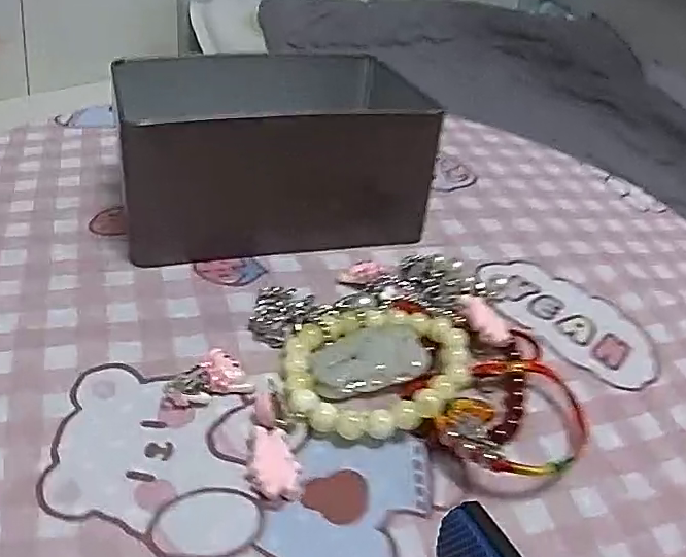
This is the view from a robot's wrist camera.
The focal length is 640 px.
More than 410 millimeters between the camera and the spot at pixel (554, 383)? No
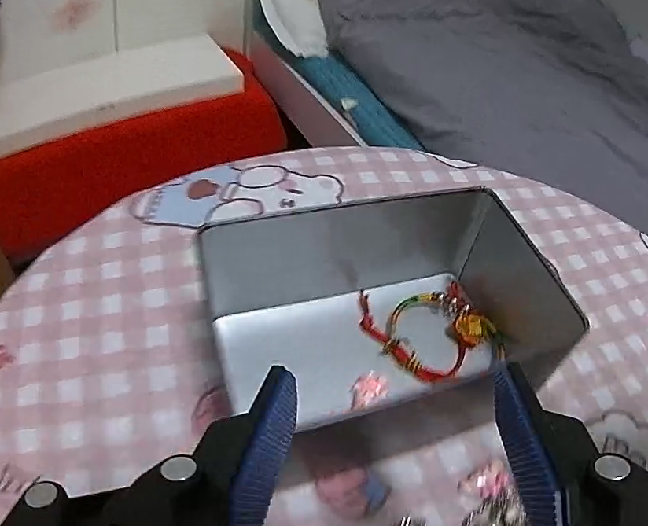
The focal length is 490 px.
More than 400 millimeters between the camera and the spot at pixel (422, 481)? No
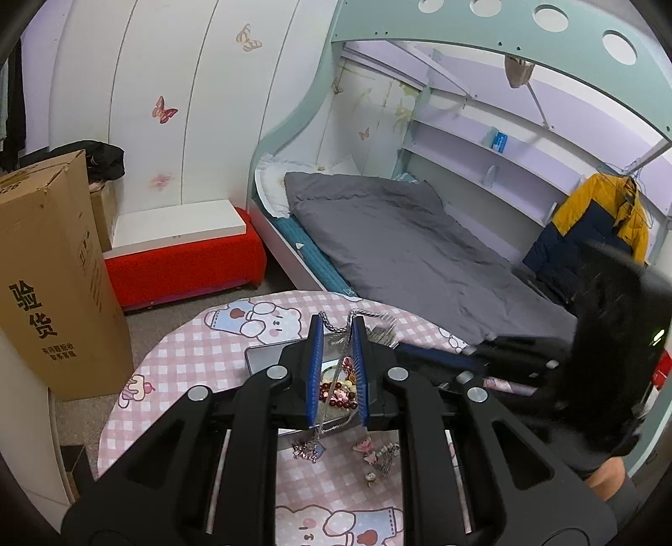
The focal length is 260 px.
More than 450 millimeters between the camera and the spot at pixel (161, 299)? Yes
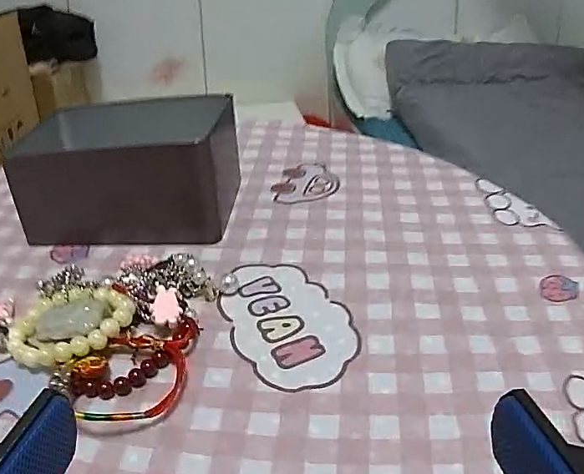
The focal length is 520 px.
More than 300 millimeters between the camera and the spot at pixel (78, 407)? No
